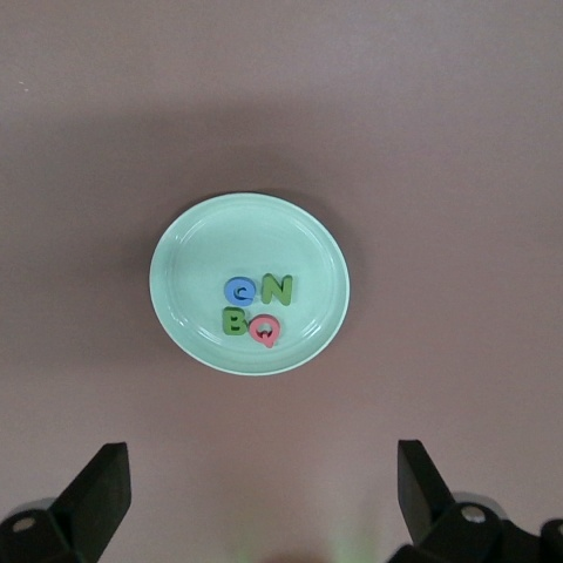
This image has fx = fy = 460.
- distance camera the mint green plate at (248, 235)
Use centimeters.
= 45.2
- State the lateral offset of the mint green plate at (248, 235) with respect to the gripper tips. Use centimeters. Positive means right.
= -3.1
